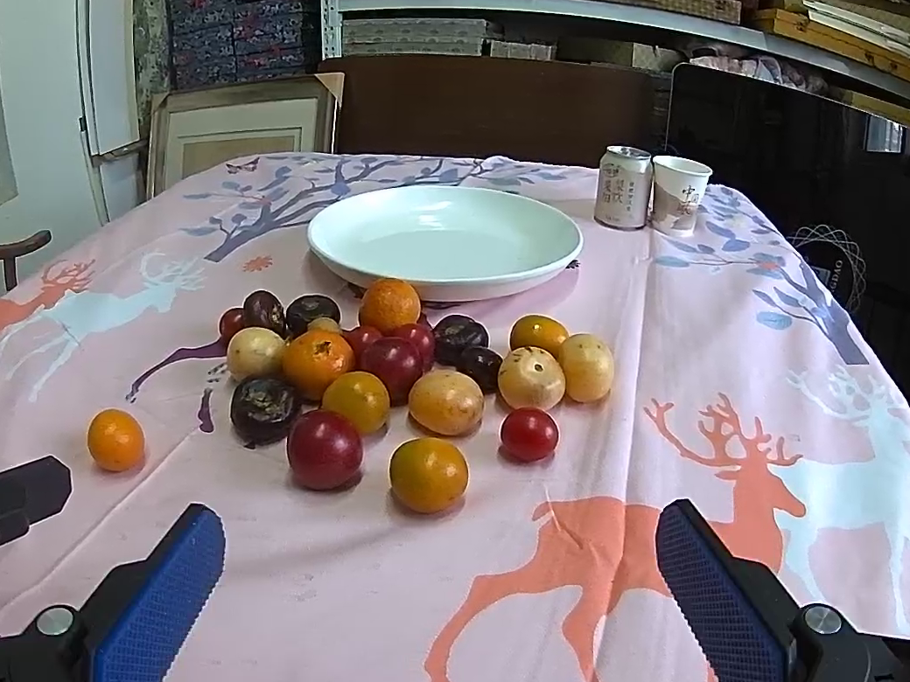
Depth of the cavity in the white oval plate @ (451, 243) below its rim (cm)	2.9
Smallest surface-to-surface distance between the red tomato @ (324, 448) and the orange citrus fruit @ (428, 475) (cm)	1.9
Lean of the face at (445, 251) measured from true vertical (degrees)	89
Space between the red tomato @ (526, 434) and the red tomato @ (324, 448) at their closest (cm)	7.7
